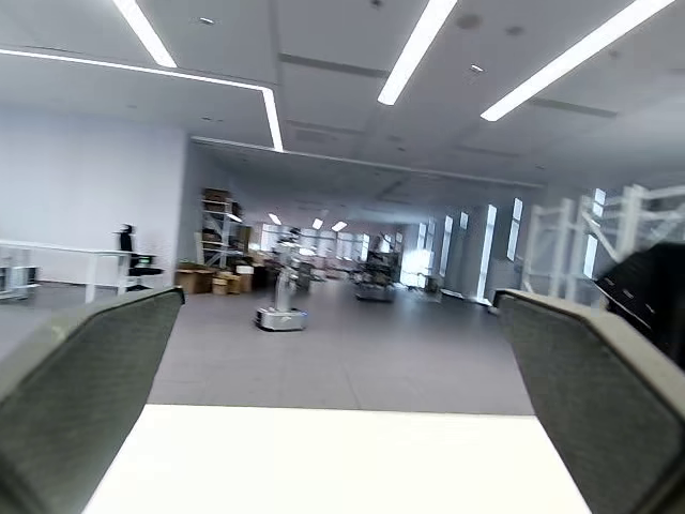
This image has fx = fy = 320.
Input: What distance separates pixel (125, 351) from the camera (inches)?
Output: 3 inches
Input: Camera distance of pixel (275, 410) (inches)?
Output: 15 inches
Input: what's the real distance pixel (169, 288) to pixel (275, 410)
(in inches)
Output: 13 inches
